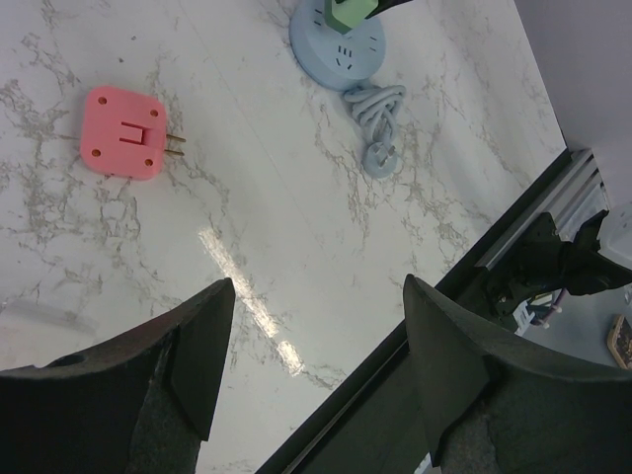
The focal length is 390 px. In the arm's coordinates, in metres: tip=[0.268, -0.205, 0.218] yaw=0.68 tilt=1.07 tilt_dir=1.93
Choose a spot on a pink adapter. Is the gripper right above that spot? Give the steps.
Pink adapter: at (123, 135)
Spot straight below the gripper: (198, 283)
Error right in the picture ~ -0.063 m
Error up in the picture ~ 0.111 m
Picture right, in the arm's axes = (cos(yaw), sin(yaw)) = (cos(0.68), sin(0.68)) = (0.778, 0.629)
Picture up, in the arm's axes = (-sin(yaw), cos(yaw)) = (-0.629, 0.778)
Move = error right * picture right + error up * picture up = -0.063 * (0.778, 0.629) + 0.111 * (-0.629, 0.778) = (-0.119, 0.047) m
Goal = tip + move = (0.268, -0.205) + (-0.119, 0.047) = (0.149, -0.158) m
Distance to move = sqrt((-0.119)**2 + 0.047**2) = 0.128 m
Lined up (within 0.02 m)? 0.128 >= 0.02, so no
